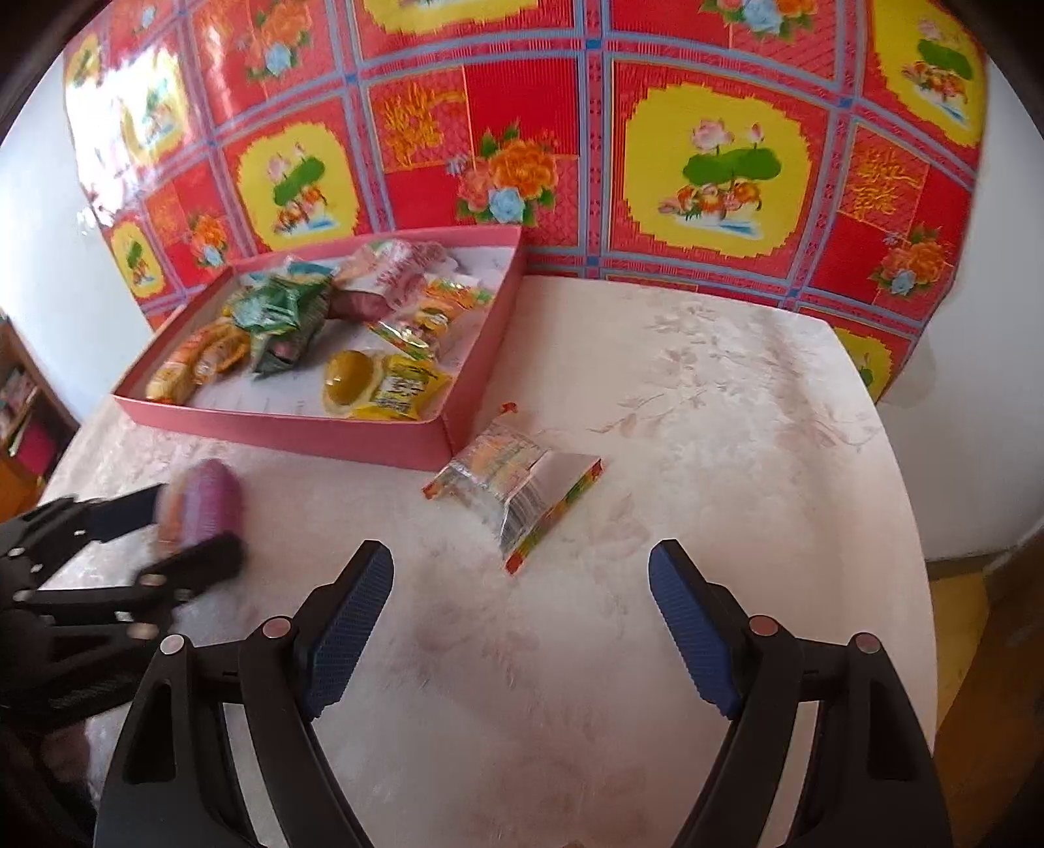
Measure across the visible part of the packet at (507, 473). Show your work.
True size ≈ 4.2 cm
Edges: (472, 441), (558, 519)
Size in the image = √((558 - 472)² + (519 - 441)²) = 116 px
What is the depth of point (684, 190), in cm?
19.2
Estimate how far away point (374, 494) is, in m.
0.15
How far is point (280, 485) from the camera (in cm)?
15.8
